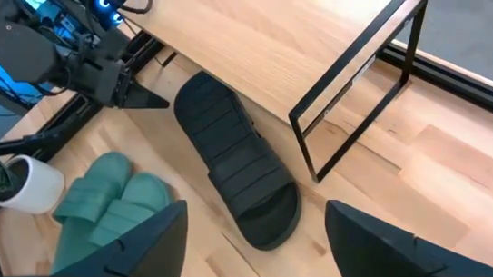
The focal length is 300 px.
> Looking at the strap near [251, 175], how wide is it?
9.3 cm.
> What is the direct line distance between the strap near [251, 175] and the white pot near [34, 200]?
41.7 cm.
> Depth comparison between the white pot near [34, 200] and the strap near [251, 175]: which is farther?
The white pot.
